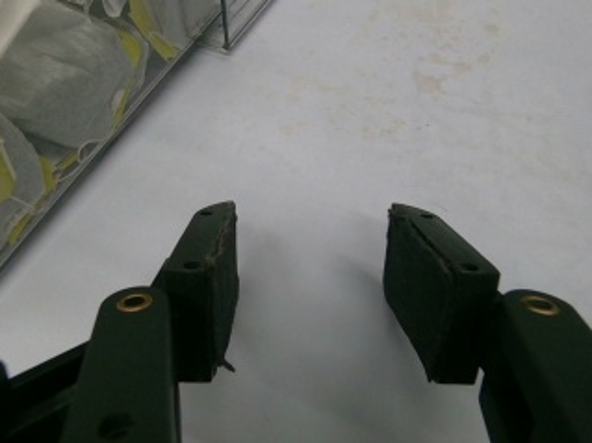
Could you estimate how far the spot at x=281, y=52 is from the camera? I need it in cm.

16.4

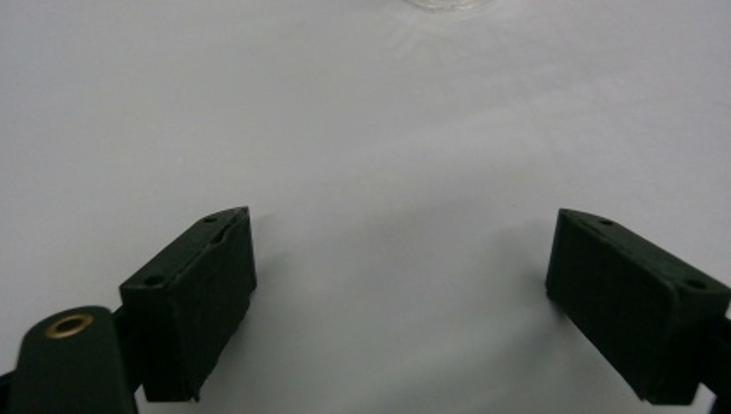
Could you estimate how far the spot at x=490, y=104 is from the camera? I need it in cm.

13.8

